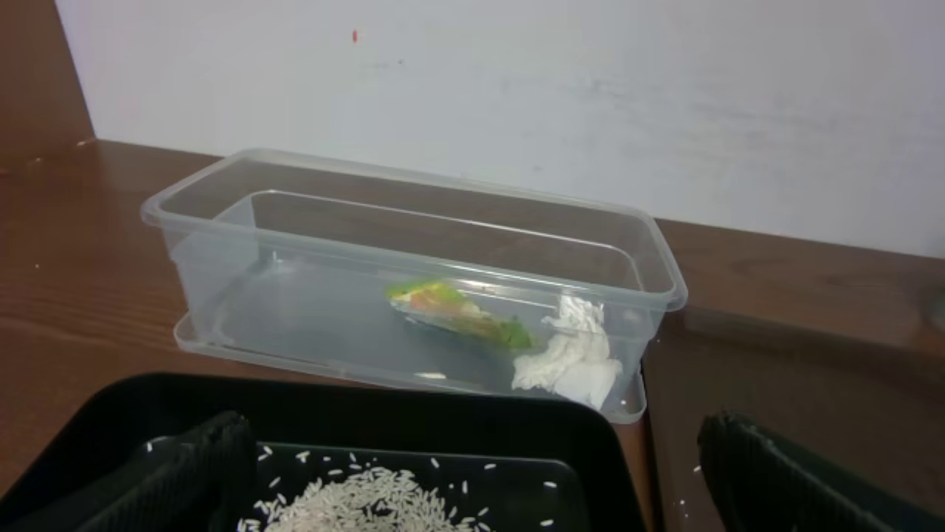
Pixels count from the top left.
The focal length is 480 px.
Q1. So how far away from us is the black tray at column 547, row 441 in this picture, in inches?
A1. About 11.0 inches.

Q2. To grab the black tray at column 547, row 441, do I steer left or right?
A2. Right.

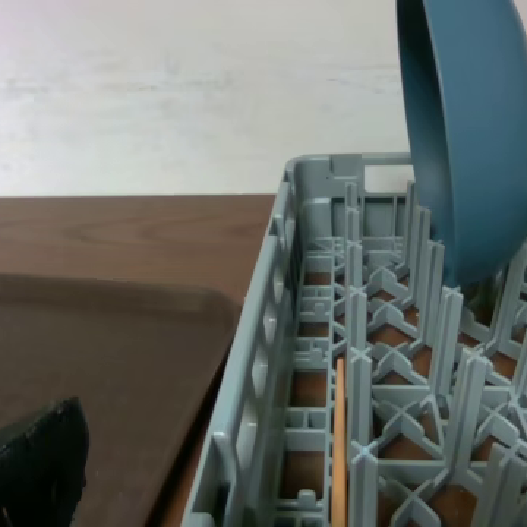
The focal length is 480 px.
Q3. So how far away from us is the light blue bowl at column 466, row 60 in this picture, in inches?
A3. About 7.9 inches.

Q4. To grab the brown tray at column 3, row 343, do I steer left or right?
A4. Left.

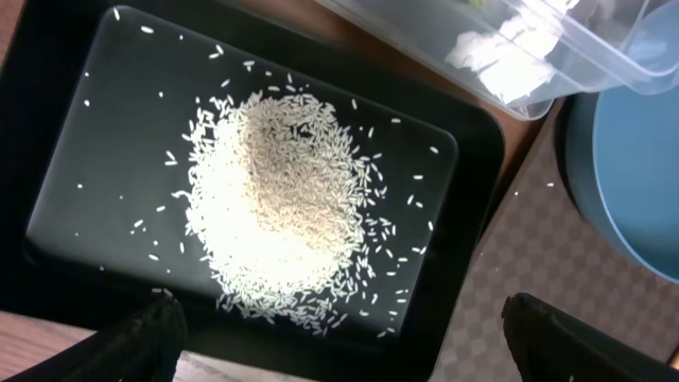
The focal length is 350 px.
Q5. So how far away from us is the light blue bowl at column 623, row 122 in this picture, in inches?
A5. About 10.8 inches.

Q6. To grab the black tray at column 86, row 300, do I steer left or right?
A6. Left.

